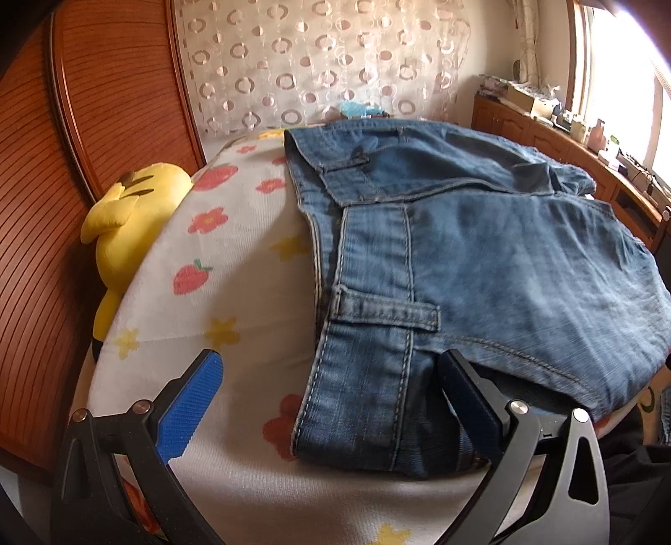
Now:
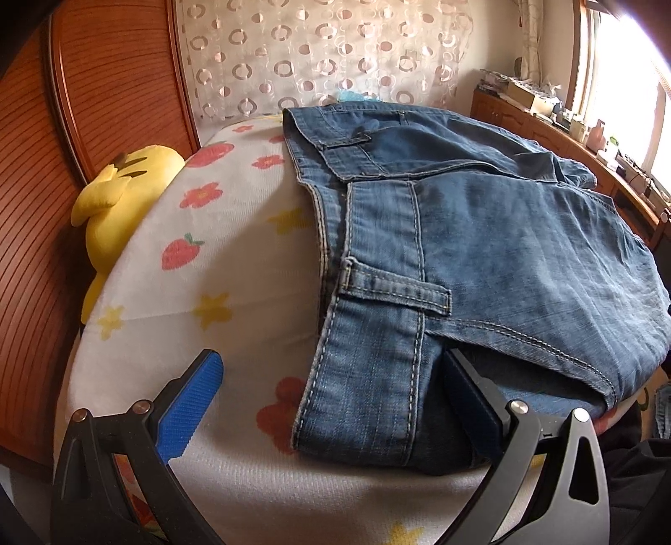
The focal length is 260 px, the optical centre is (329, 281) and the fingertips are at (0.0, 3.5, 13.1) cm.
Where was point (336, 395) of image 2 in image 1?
[329, 408]
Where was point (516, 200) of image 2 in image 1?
[510, 216]
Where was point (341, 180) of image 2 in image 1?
[339, 205]
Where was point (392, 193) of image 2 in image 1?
[385, 218]
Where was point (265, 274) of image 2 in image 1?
[269, 299]
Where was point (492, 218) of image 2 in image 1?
[484, 236]
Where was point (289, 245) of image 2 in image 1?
[291, 271]
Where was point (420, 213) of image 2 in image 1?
[411, 235]
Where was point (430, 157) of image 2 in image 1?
[427, 175]
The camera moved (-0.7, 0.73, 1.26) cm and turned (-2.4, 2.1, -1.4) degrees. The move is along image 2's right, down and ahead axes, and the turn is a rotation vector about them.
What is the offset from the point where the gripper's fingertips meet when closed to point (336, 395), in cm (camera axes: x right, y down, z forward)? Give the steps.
Same point in image 1: (329, 408)
Lens distortion: small
With the camera's turn undone = (329, 408) rotated by (2.4, -2.1, 1.4) degrees = (317, 395)
Shift in x = 317 - 336 = -19 px
Pixels from centre = 317 - 329 = -12 px
Depth = (focal length * move right - pixels from centre * move ahead) / shift = (260 * (-0.7) - (-12) * 1.26) / (-19) = (-182 - (-15.12)) / (-19) = -166.88 / (-19) = 8.8 cm
Right of the camera ~ 0.3 cm
Down from the camera ~ 4.1 cm
Offset = (right, down, depth) - fingertips = (0.3, 4.1, 8.8) - (0.0, 3.5, 13.1) = (0.3, 0.6, -4.3) cm
Is that point where the fingertips would close? maybe
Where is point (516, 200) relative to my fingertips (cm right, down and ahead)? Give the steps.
Same point in image 1: (510, 216)
Lens distortion: too large to triangulate
Depth ~ 16.0 cm
Right of the camera ~ 15.0 cm
Down from the camera ~ -6.5 cm
Offset = (right, down, depth) - fingertips = (15.0, -6.5, 16.0) - (0.0, 3.5, 13.1) = (15.0, -10.0, 2.9) cm
Is that point where the fingertips would close? no
